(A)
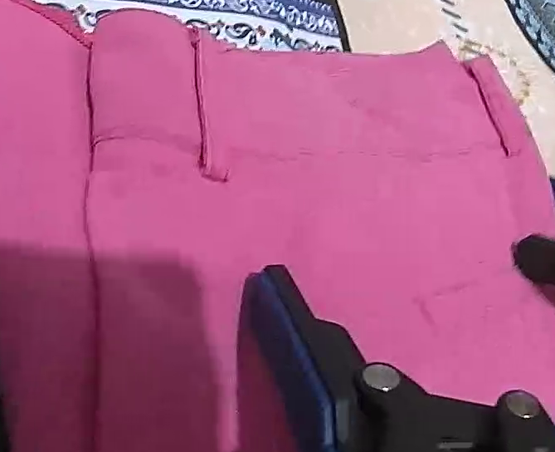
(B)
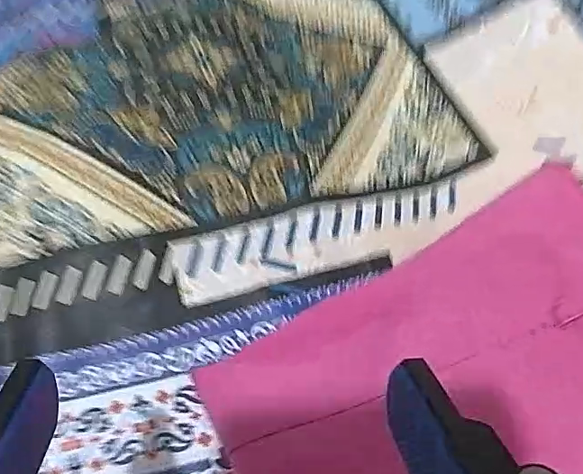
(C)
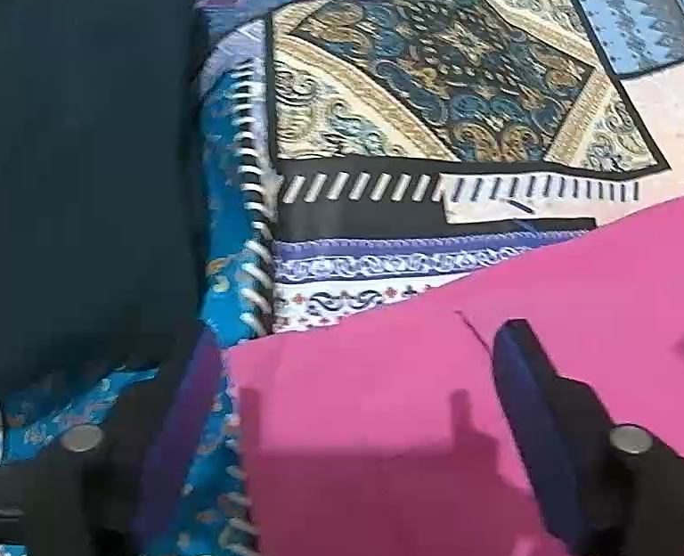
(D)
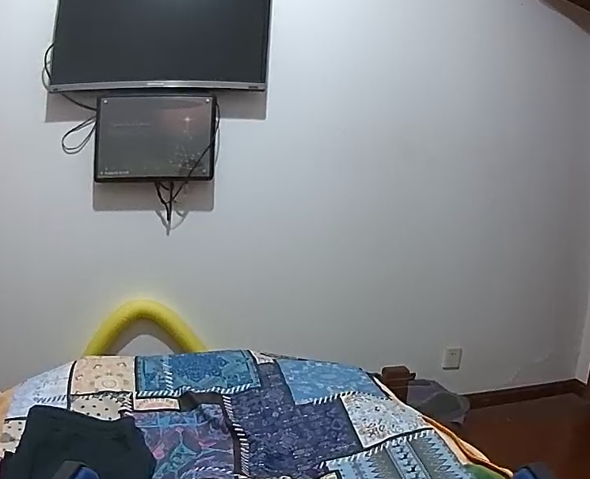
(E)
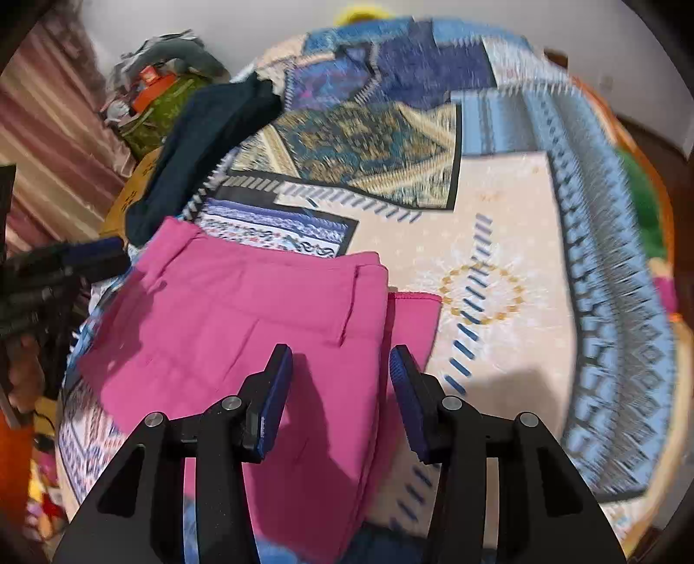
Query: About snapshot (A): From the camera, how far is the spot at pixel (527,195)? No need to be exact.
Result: ~22 centimetres
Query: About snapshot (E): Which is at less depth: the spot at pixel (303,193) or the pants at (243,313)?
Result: The pants at (243,313)
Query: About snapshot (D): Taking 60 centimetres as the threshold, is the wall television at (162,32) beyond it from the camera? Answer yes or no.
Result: Yes
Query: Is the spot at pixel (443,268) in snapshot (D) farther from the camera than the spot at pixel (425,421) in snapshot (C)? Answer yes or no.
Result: Yes
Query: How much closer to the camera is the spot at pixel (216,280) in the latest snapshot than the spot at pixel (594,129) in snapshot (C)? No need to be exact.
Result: 14 centimetres
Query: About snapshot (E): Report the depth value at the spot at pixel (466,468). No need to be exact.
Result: ~5 centimetres
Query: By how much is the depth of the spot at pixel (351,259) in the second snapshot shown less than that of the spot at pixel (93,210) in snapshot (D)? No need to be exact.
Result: 135 centimetres
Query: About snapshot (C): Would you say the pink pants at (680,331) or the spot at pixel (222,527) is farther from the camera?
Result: The pink pants at (680,331)
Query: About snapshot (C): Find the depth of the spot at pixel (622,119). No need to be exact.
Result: ~31 centimetres
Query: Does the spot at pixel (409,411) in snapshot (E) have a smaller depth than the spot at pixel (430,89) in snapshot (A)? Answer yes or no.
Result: Yes
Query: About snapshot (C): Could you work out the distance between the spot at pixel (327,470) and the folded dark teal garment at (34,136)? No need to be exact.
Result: ~20 centimetres
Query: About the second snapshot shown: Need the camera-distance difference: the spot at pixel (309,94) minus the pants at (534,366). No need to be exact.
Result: ~10 centimetres
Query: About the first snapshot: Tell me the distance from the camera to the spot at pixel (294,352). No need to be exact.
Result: ~10 centimetres
